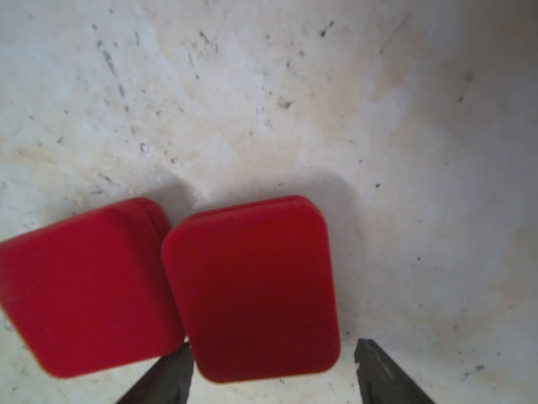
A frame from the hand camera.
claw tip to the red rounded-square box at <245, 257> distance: 46 mm.
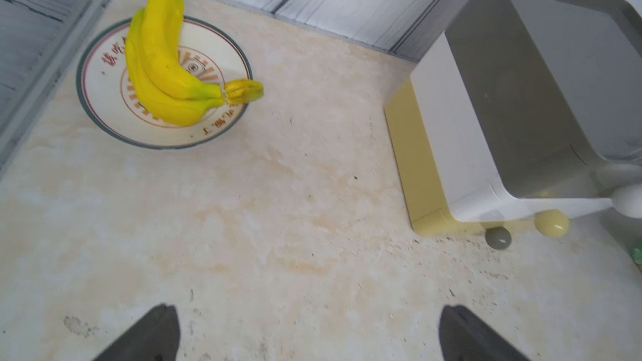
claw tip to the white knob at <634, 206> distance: 314 mm.
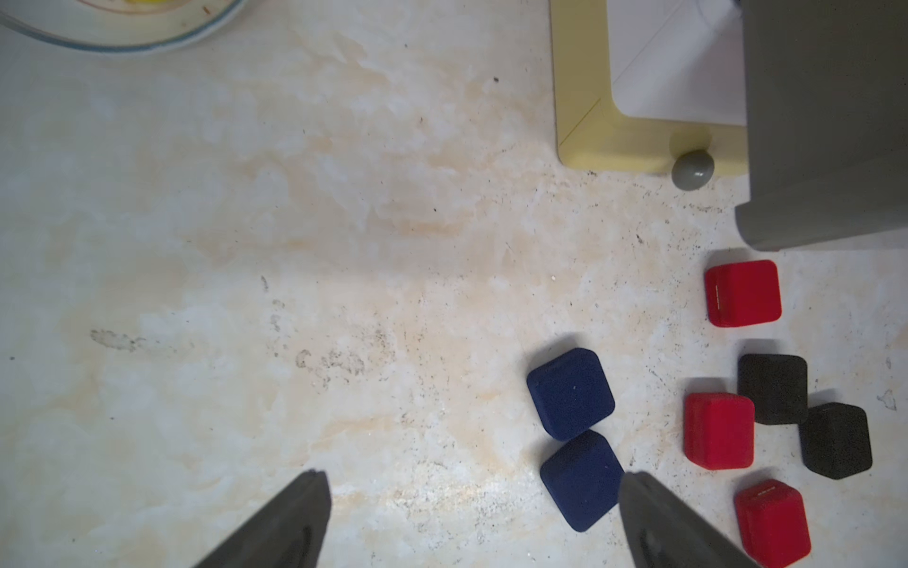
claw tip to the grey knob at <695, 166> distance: 273 mm.
